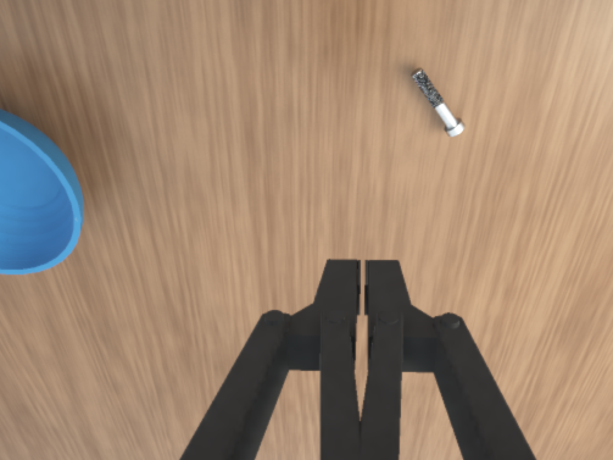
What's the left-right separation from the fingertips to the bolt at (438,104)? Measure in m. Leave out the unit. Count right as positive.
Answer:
0.033
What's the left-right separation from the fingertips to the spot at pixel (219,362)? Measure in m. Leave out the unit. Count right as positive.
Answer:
-0.098
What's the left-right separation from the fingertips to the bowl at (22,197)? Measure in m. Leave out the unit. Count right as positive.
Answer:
-0.175
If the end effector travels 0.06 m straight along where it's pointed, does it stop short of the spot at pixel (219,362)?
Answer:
yes
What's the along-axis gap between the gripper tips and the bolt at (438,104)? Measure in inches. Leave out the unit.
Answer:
3.5
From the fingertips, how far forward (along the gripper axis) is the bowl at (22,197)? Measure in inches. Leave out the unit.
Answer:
3.9
